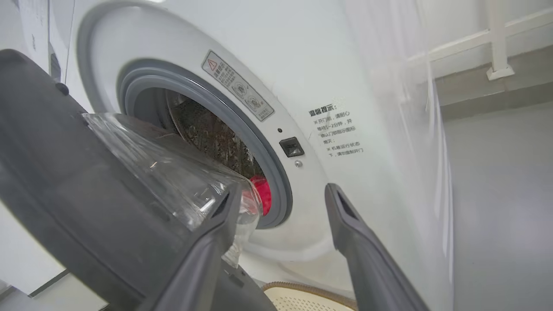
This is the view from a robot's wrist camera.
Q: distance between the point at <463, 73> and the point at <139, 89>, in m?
1.034m
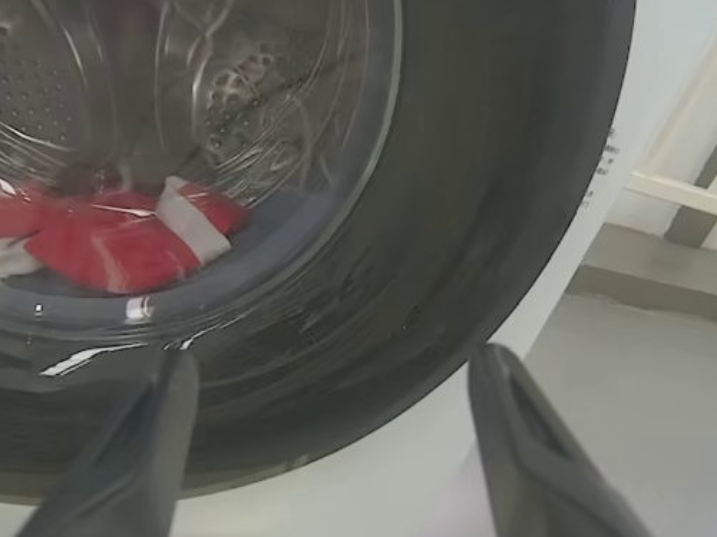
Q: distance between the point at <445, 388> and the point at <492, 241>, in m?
0.134m
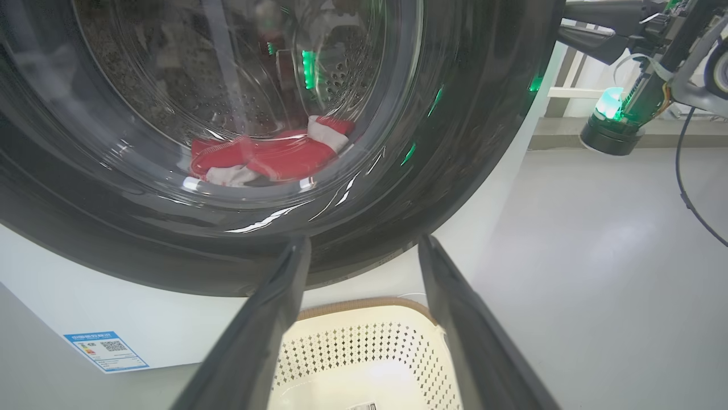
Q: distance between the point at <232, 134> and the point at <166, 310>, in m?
0.233m
